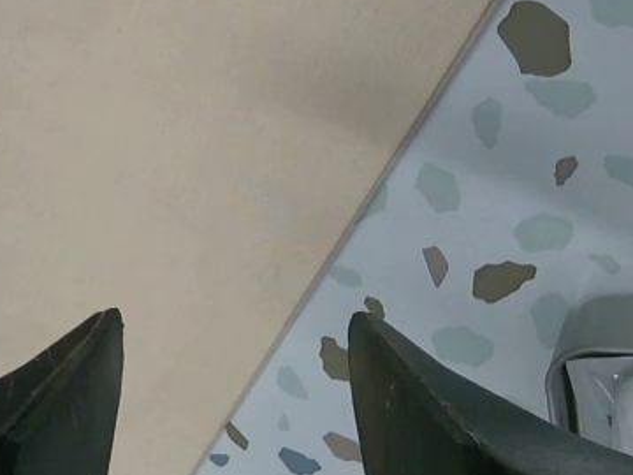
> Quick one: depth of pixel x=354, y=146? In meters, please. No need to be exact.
0.22 meters
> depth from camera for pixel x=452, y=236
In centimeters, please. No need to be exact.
22 centimeters
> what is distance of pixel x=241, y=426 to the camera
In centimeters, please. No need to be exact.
29 centimeters
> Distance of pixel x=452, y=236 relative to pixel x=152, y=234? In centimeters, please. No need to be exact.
12 centimeters
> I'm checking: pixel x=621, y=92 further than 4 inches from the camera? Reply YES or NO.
YES
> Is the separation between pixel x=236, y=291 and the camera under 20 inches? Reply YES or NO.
YES
